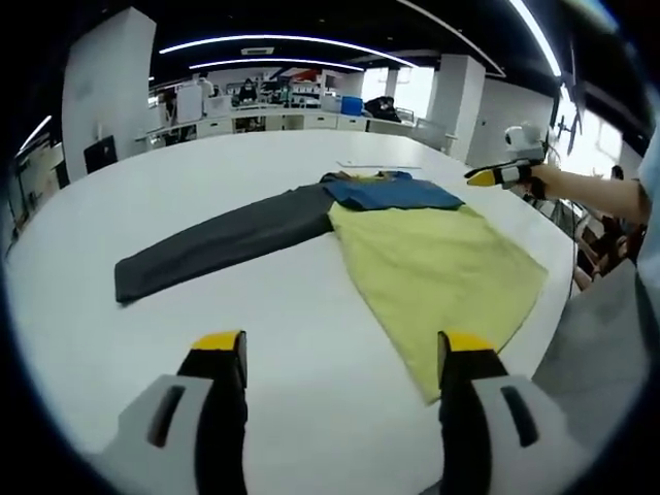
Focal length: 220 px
> Say how far the spot at pixel (263,319) is from the spot at pixel (444,185). Measure in inches.
22.3 inches
> How far is the spot at pixel (258,311) located from the garment @ (413,248) in inches?
8.1 inches
> Tell me which of the spot at pixel (377,168) and the garment @ (413,248) is more distant from the lens.
The spot at pixel (377,168)
> Judge whether the spot at pixel (444,185) lies more than 8.7 inches away from the camera. (yes/no)
Yes
> What depth would a depth sensor at the camera report for the spot at pixel (258,311) in inches?
7.1 inches
